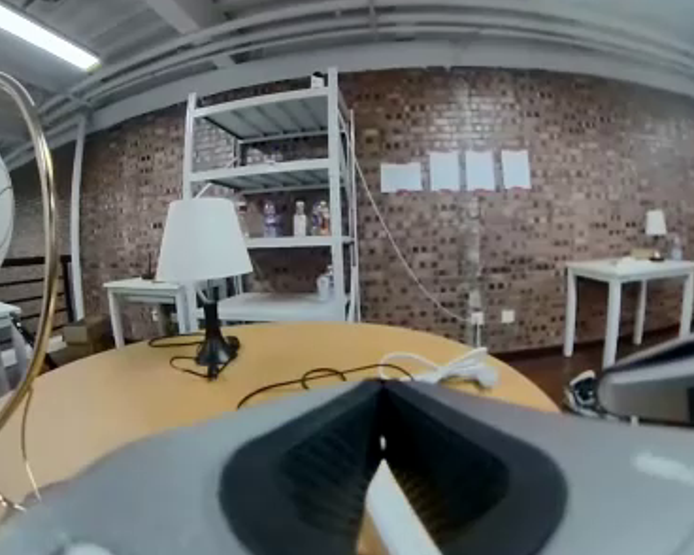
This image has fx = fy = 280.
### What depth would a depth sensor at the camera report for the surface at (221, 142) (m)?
1.98

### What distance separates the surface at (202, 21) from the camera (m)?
1.37

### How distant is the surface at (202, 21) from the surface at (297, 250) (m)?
1.77

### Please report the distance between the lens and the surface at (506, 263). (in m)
1.76

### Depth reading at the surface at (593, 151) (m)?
1.51

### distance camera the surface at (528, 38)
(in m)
1.39

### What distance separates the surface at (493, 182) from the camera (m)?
1.69

